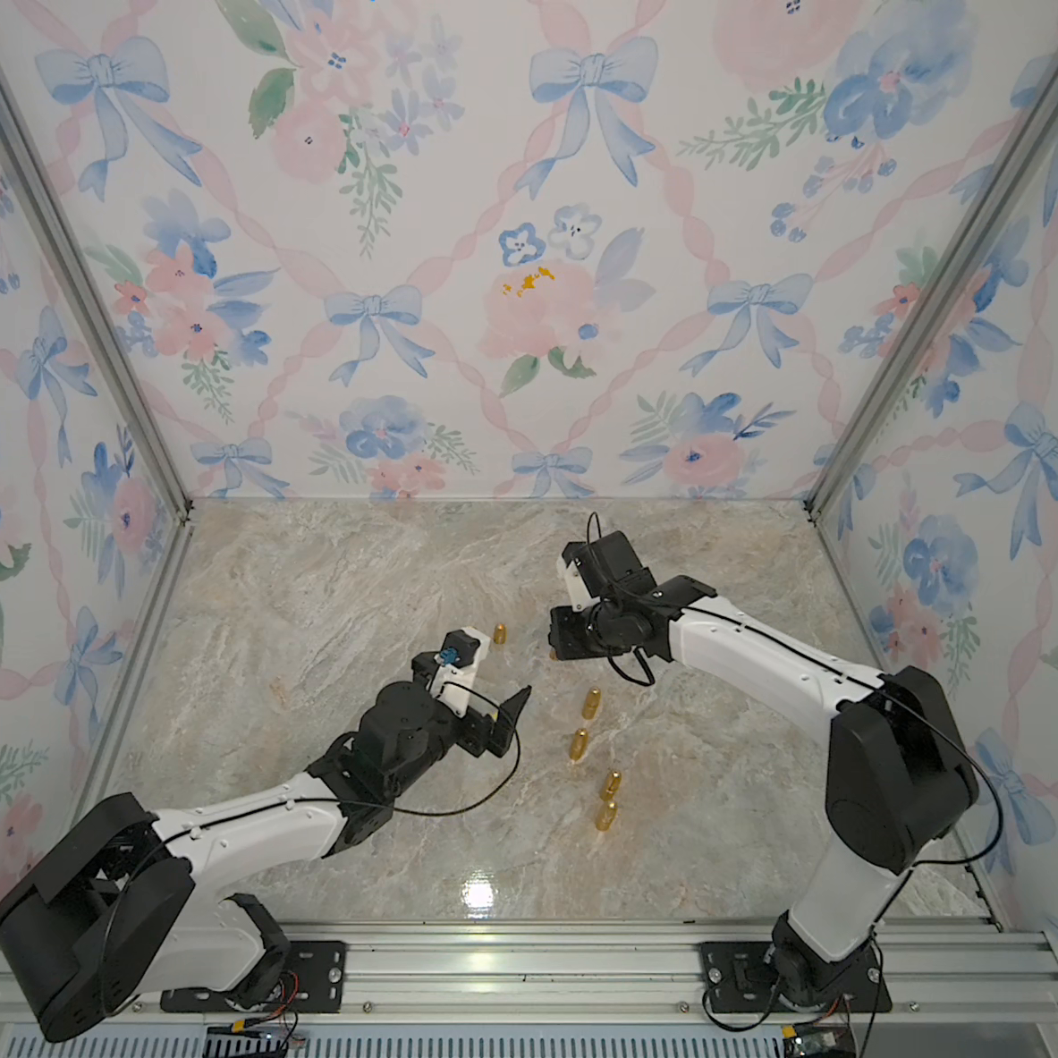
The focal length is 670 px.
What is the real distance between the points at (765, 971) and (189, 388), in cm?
113.4
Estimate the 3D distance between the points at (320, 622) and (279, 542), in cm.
19.8
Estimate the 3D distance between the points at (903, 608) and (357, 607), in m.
0.86
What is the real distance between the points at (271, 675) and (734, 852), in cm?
68.4
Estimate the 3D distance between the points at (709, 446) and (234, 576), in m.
0.85
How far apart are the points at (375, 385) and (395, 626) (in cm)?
39.1
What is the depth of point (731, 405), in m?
1.12
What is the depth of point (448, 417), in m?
1.14
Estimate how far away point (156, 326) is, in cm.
99.9
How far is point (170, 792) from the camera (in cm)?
89.4
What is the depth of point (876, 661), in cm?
108.1
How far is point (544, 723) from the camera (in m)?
0.97
